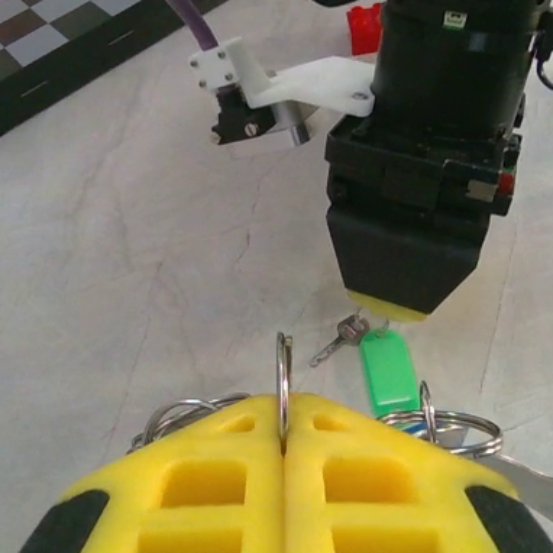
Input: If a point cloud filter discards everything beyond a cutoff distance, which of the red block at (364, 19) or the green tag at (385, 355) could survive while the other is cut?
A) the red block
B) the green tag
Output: B
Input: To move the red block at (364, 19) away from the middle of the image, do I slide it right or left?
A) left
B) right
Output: B
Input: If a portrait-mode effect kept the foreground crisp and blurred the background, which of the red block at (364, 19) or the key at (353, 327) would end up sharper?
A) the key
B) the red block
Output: A
